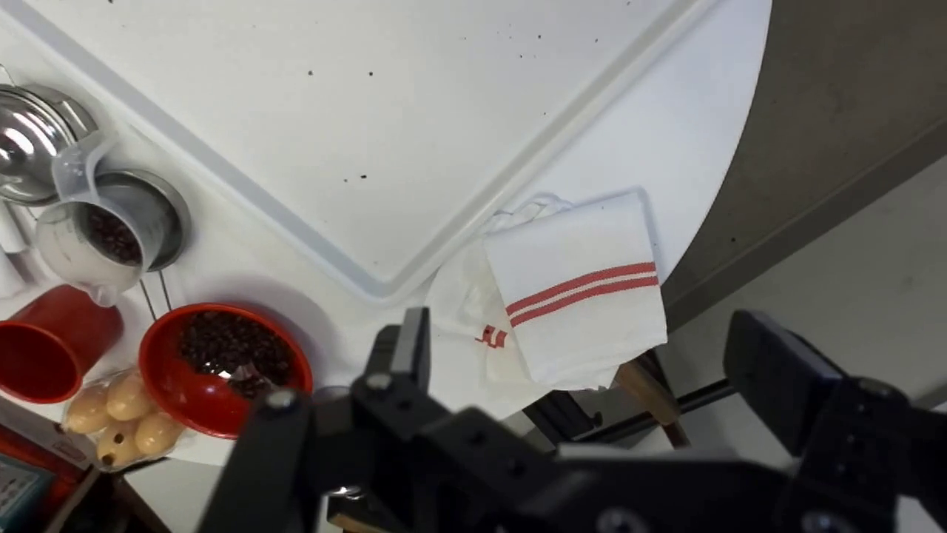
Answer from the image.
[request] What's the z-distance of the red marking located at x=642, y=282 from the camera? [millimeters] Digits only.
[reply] 515
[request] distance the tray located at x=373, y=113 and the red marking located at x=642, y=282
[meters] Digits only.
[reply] 0.290
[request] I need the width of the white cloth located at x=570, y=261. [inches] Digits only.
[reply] 5.6
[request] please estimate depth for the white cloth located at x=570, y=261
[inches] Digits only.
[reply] 19.8
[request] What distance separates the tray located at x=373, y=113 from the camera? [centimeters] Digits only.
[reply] 45.9
